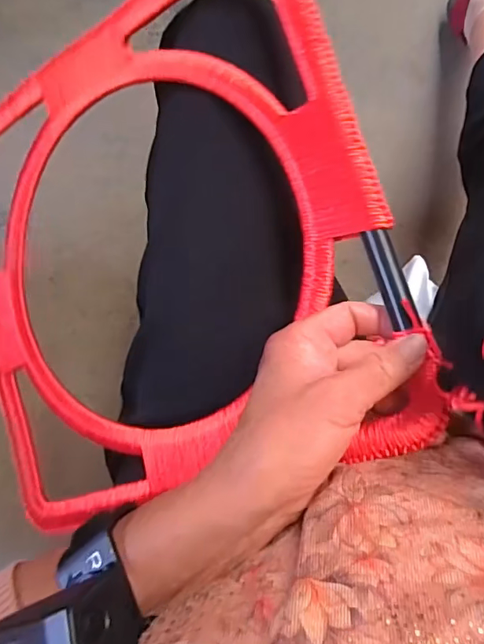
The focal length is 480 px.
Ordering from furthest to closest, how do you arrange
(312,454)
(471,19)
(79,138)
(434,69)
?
(79,138), (434,69), (471,19), (312,454)

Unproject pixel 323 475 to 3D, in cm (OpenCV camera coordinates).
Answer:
(3.8, 7.1, 22.2)

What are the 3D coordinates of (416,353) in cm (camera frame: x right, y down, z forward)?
(9.2, 1.6, 24.5)

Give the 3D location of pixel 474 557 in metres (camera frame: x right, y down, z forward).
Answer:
(0.097, 0.098, 0.194)

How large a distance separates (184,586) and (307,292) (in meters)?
0.169

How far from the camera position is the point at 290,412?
8.83 inches

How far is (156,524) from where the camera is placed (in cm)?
23.2

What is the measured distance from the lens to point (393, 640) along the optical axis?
171 millimetres

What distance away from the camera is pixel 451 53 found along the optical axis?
0.766 meters

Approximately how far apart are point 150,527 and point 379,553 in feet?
0.346

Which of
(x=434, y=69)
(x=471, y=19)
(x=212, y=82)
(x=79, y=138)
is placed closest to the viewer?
(x=212, y=82)

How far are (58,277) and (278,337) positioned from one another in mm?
749

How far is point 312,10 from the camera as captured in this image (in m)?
0.276

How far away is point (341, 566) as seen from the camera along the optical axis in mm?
199

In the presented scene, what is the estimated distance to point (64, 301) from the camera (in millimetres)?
932

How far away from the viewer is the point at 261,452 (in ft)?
0.721

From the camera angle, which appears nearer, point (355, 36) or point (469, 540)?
point (469, 540)

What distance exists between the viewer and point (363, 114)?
81.1 centimetres

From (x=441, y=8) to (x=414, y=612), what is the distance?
0.917 metres

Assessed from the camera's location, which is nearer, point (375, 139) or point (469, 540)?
point (469, 540)

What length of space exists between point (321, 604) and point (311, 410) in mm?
77
